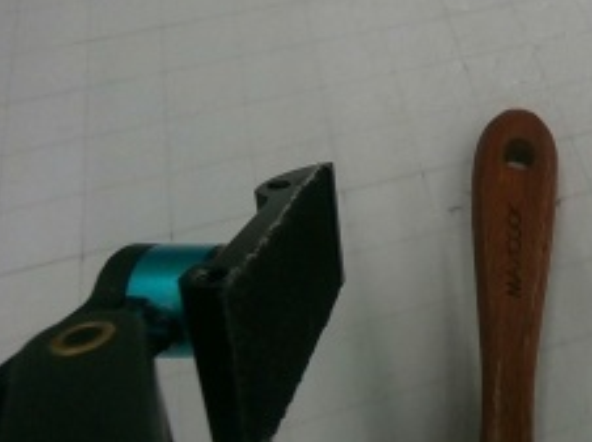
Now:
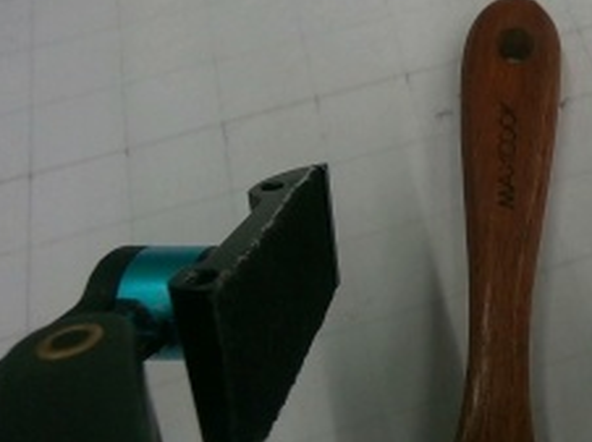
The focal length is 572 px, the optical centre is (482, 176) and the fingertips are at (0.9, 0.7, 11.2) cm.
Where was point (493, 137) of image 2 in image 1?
[502, 234]
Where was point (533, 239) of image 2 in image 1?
[535, 325]
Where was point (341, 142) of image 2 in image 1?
[366, 231]
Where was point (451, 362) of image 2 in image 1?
[465, 432]
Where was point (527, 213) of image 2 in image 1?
[531, 301]
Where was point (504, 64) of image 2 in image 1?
[510, 170]
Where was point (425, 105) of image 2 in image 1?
[439, 200]
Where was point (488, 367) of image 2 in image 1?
[500, 437]
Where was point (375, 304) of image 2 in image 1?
[396, 379]
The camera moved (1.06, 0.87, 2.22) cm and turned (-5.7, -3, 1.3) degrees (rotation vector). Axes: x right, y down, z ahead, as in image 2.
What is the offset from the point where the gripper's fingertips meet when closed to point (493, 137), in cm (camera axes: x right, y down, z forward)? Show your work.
Same point in image 1: (502, 234)
Lens distortion: small
Without the rotation = (502, 234) rotated by (5.7, 3, -1.3) degrees = (533, 176)
Parallax in x = 533 - 493 = 40 px
Pixels from centre = 533 - 482 = 51 px
Depth = (focal length * move right - pixels from centre * move ahead) / parallax = (572 * 1.06 - 51 * 2.22) / 40 = (606.32 - 113.22) / 40 = 493.1 / 40 = 12.3 cm
Right of the camera = (x - centre x) * depth / focal length = (493 - 482) * 12.3 / 572 = 0.2 cm
Down from the camera = (y - centre y) * depth / focal length = (137 - 176) * 12.3 / 572 = -0.8 cm
From the fingertips = (right, down, depth) - fingertips = (0.2, -0.8, 12.3) - (0.9, 0.7, 11.2) = (-0.7, -1.5, 1.1) cm
Is that point where the fingertips would close? maybe
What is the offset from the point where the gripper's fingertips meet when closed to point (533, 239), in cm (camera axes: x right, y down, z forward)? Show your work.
Same point in image 1: (535, 325)
Lens distortion: small
Without the rotation = (535, 325) rotated by (5.7, 3, -1.3) degrees = (567, 265)
Parallax in x = 567 - 533 = 34 px
Pixels from centre = 567 - 482 = 85 px
Depth = (focal length * move right - pixels from centre * move ahead) / parallax = (572 * 1.06 - 85 * 2.22) / 34 = (606.32 - 188.7) / 34 = 417.62 / 34 = 12.3 cm
Right of the camera = (x - centre x) * depth / focal length = (533 - 482) * 12.3 / 572 = 1.1 cm
Down from the camera = (y - centre y) * depth / focal length = (239 - 176) * 12.3 / 572 = 1.4 cm
From the fingertips = (right, down, depth) - fingertips = (1.1, 1.4, 12.3) - (0.9, 0.7, 11.2) = (0.2, 0.7, 1.1) cm
Is that point where the fingertips would close? maybe
